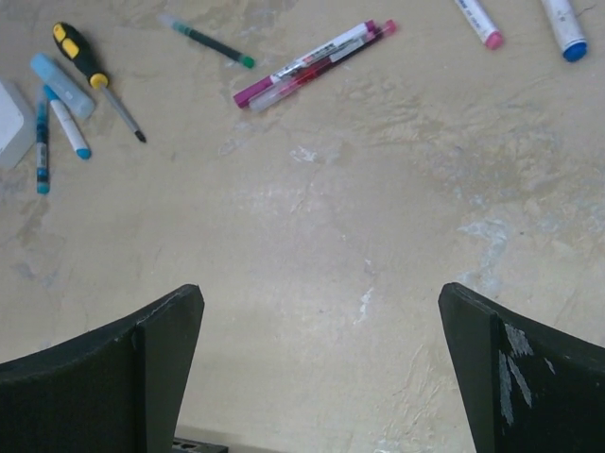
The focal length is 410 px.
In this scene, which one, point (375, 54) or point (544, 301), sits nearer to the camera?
point (544, 301)

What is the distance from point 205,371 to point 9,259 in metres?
0.288

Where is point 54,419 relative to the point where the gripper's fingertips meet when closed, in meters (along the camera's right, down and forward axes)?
(-0.048, 0.004, -0.078)

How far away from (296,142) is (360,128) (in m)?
0.057

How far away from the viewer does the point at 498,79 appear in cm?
29.8

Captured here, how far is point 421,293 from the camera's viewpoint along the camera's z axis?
28.8cm

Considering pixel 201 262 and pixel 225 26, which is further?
pixel 225 26

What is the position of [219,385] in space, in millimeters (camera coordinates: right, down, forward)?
(-67, 130, 336)

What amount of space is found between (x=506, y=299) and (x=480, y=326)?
180 millimetres

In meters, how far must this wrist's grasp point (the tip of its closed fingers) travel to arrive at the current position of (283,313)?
0.186

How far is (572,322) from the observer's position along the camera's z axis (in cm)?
24.7

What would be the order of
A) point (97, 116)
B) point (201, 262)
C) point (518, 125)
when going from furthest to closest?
point (97, 116) > point (201, 262) > point (518, 125)

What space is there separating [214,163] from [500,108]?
0.247 metres

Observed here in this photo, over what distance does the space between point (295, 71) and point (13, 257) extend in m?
0.373

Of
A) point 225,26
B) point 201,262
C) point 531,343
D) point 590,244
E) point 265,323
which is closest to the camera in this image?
point 531,343

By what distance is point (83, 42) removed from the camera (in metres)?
0.473

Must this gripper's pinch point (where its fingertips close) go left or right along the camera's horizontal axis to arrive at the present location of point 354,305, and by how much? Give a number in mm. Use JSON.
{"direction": "right", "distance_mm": 32}

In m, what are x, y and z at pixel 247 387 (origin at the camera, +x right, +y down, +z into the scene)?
(-0.044, 0.128, 0.326)

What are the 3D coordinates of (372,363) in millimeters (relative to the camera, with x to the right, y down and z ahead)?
(51, 99, 291)

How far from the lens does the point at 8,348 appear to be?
1.454ft

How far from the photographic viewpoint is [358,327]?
0.301 metres

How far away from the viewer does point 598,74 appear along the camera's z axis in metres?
0.271

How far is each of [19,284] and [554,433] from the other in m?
0.522

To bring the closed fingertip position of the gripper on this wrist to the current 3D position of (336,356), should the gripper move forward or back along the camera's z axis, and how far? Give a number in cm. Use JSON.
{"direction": "forward", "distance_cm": 15.6}

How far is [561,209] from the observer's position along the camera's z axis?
0.862 ft

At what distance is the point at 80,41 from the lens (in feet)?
1.547

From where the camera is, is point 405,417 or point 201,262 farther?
point 201,262
